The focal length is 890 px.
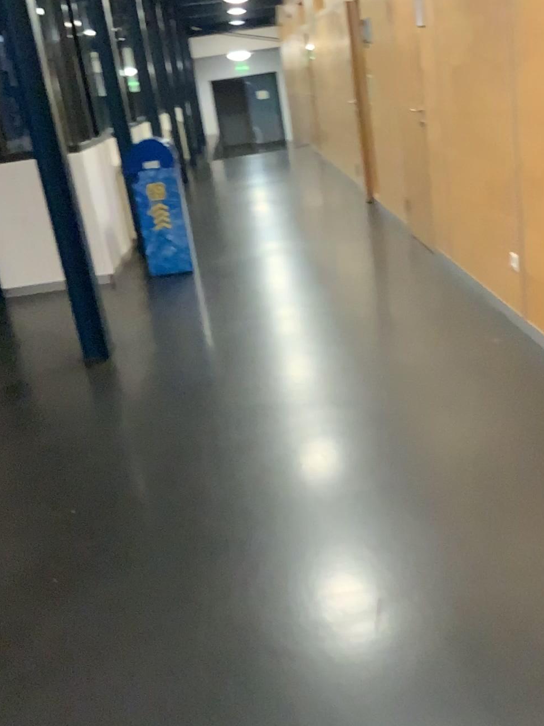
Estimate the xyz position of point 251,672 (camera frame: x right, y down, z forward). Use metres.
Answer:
(-0.05, 0.79, 2.26)

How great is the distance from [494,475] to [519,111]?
1923 millimetres

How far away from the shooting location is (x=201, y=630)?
97.3 inches

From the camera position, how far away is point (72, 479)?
361cm

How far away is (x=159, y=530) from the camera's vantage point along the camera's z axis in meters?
3.08

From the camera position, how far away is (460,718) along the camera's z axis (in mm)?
1969

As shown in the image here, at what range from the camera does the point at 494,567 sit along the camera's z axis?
254 centimetres

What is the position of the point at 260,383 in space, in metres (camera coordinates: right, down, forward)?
(-0.06, 0.10, 4.39)

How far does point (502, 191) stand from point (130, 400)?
85.5 inches

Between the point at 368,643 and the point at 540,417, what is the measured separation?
61.7 inches

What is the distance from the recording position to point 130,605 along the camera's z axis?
2.65 meters

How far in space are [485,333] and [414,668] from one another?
9.01 ft

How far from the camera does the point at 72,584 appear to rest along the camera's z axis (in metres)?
2.82

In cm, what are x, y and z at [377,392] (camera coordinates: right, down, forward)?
(48, 13, 406)

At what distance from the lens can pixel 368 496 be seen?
10.2 ft

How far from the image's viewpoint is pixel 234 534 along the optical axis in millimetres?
2974
